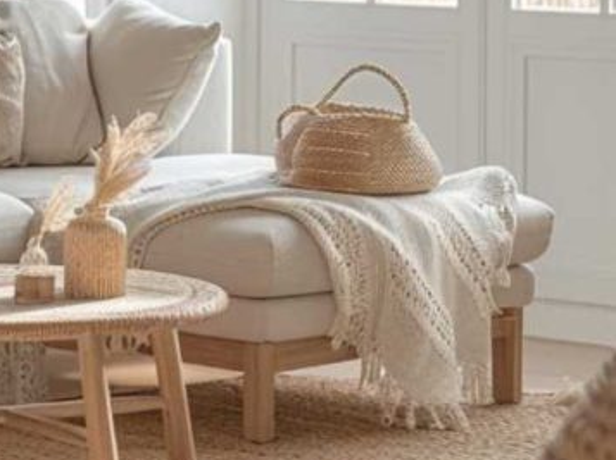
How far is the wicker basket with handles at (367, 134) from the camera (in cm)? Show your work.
Endpoints: (275, 157), (436, 158)
Physical span ≈ 33.4 cm
Apparent span = √((436 − 275)² + (158 − 157)²) = 161 px
Focal length ≈ 2780 px
Distance = focal length × physical span / apparent span = 2780 × 33.4 / 161 = 576.7 cm
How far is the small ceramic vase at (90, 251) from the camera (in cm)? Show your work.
Endpoints: (97, 211), (96, 300)
Physical span ≈ 15.6 cm
Apparent span = √((97 − 96)² + (300 − 211)²) = 89 px
Distance = focal length × physical span / apparent span = 2780 × 15.6 / 89 = 487.3 cm
